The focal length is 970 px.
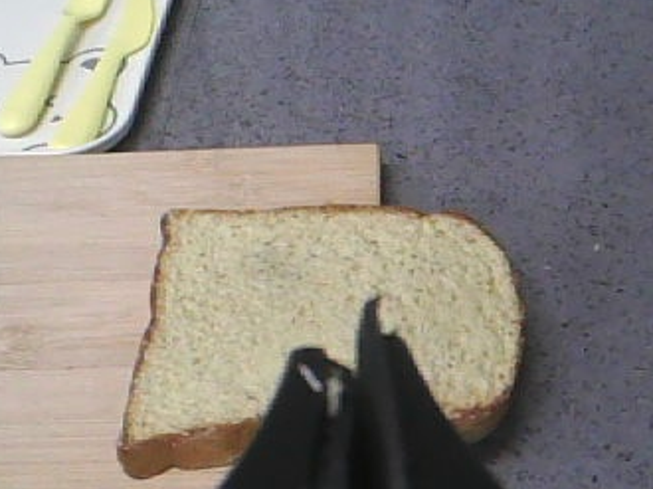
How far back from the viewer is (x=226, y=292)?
0.38 metres

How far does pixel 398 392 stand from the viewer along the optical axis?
99 mm

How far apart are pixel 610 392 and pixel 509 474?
0.05m

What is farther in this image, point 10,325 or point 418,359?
point 10,325

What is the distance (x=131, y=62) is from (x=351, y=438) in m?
0.48

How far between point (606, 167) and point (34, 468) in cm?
28.6

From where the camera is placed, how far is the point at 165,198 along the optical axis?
44.6 cm

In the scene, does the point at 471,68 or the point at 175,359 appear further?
the point at 471,68

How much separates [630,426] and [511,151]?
161 millimetres

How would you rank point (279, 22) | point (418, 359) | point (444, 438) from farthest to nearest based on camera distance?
1. point (279, 22)
2. point (418, 359)
3. point (444, 438)

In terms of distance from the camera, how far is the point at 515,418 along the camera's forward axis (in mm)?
372

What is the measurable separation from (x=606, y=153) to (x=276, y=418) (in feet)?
1.34

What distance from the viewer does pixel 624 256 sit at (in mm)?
425

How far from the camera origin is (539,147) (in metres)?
0.48

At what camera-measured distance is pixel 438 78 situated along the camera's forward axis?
0.53 meters

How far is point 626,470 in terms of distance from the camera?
13.89 inches

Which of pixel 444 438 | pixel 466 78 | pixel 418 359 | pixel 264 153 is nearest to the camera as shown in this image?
pixel 444 438

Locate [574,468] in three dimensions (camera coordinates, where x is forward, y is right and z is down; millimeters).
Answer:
(355, 88, 78)

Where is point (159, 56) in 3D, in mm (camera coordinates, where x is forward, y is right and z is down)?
(558, -97, -109)

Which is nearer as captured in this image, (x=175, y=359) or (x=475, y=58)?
(x=175, y=359)

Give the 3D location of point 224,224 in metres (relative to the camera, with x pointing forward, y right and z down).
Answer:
(0.405, -0.042, -0.008)

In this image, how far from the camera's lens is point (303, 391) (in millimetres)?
101

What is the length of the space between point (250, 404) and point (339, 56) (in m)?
0.27
